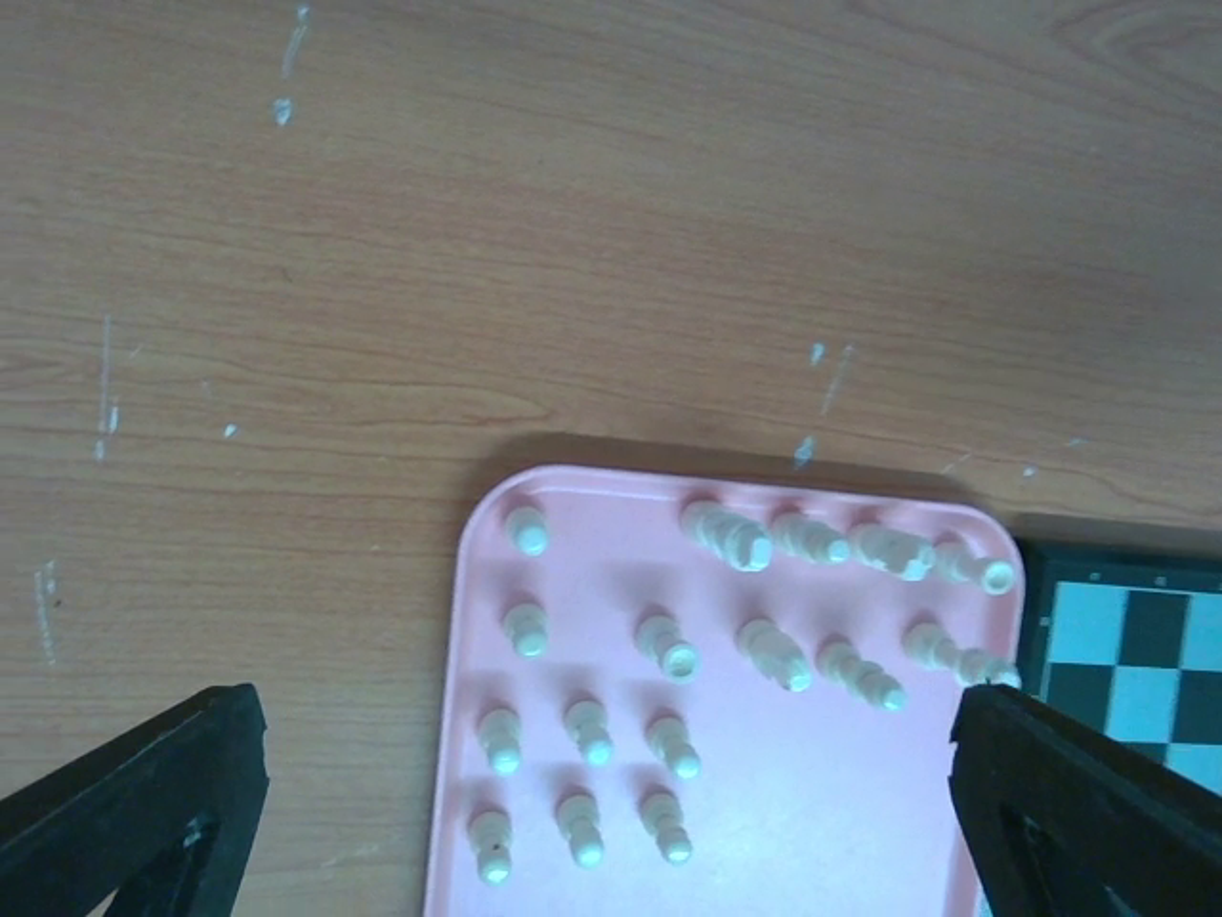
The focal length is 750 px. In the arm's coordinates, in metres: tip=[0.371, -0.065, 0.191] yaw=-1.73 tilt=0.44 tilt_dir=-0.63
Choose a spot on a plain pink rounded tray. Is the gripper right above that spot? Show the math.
Plain pink rounded tray: pixel (816, 807)
Where the gripper would land: (507, 541)
Offset right in the picture ≈ 0.121 m
Offset up in the picture ≈ -0.112 m
Picture right, in the arm's axes = (cos(yaw), sin(yaw)) = (cos(-1.73), sin(-1.73)) = (-0.159, -0.987)
Picture up, in the arm's axes = (-sin(yaw), cos(yaw)) = (0.987, -0.159)
Move = offset right × picture right + offset up × picture up = 0.121 × (-0.159, -0.987) + (-0.112) × (0.987, -0.159) = (-0.130, -0.102) m
Target = tip + move = (0.371, -0.065) + (-0.130, -0.102) = (0.241, -0.167) m
Length of the move = √((-0.130)² + (-0.102)²) = 0.165 m
Lined up (within 0.02 m)? 0.165 ≥ 0.02, so no
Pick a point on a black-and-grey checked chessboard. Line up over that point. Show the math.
Black-and-grey checked chessboard: pixel (1121, 629)
Where the gripper would land: (507, 541)
Offset right in the picture ≈ 0.247 m
Offset up in the picture ≈ -0.043 m
Picture right, in the arm's axes = (cos(yaw), sin(yaw)) = (cos(-1.73), sin(-1.73)) = (-0.159, -0.987)
Picture up, in the arm's axes = (-sin(yaw), cos(yaw)) = (0.987, -0.159)
Move = offset right × picture right + offset up × picture up = 0.247 × (-0.159, -0.987) + (-0.043) × (0.987, -0.159) = (-0.082, -0.237) m
Target = tip + move = (0.371, -0.065) + (-0.082, -0.237) = (0.289, -0.302) m
Length of the move = √((-0.082)² + (-0.237)²) = 0.251 m
Lined up before the move (within 0.02 m)? 0.251 ≥ 0.02, so no
